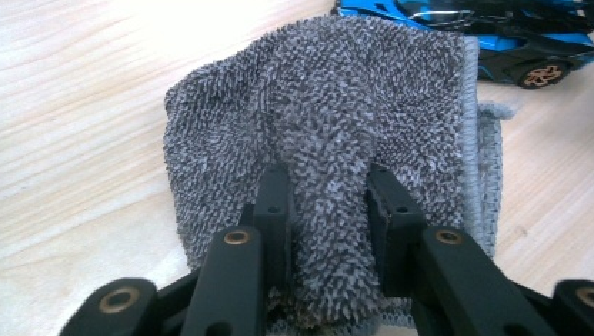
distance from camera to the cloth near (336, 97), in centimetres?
It's about 8.8cm away.
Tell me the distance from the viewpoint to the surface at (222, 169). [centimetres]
Estimated at 10.0cm.
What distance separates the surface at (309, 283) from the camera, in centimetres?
Around 7.3cm.
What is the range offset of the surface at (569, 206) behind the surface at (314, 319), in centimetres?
Something like 8.3cm.
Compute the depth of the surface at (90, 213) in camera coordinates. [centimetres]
The depth is 13.1cm.
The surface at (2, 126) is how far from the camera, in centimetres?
Roughly 14.3cm.
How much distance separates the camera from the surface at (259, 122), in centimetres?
9.7cm, roughly.
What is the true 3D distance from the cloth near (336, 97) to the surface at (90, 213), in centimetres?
That's roughly 11.5cm.
